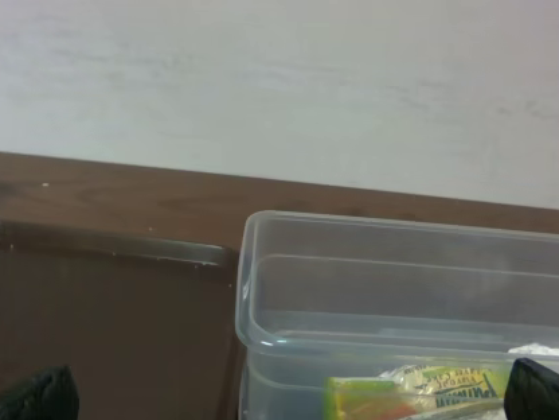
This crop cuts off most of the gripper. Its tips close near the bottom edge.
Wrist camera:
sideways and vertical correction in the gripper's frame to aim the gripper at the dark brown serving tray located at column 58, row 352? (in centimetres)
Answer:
16.0 centimetres left and 12.8 centimetres down.
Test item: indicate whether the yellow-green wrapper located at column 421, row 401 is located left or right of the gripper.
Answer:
Right.
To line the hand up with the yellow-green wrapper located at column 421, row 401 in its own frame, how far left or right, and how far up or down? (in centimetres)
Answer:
8.6 centimetres right and 13.2 centimetres down.
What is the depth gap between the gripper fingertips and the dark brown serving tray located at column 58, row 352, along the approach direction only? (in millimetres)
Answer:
173 millimetres.
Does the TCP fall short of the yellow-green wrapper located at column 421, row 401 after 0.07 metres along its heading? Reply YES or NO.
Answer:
YES.
